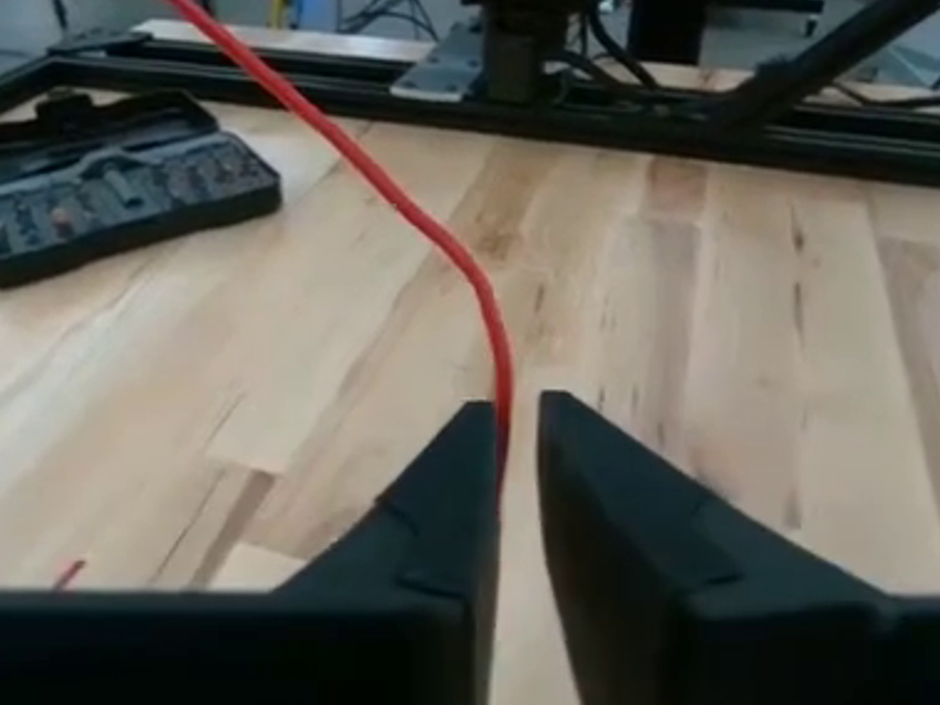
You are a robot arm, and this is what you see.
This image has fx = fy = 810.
how far forward along the approach axis is the black tool case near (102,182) relative to the finger tips
Report lengths in metres. Round it.
0.34 m
Would you say the black tool case is left or right of the gripper?
left
